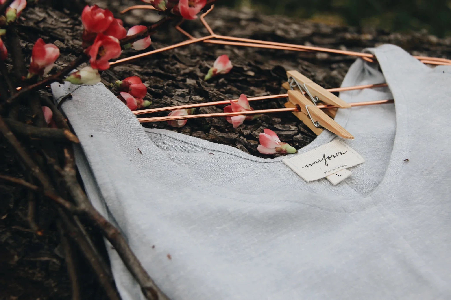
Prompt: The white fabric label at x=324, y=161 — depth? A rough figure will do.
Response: 41 cm.

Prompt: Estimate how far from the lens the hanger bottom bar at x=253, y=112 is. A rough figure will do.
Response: 44 cm.

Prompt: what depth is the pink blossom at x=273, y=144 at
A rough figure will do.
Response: 42 cm.

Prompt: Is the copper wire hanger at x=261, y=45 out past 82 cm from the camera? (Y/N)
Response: N.

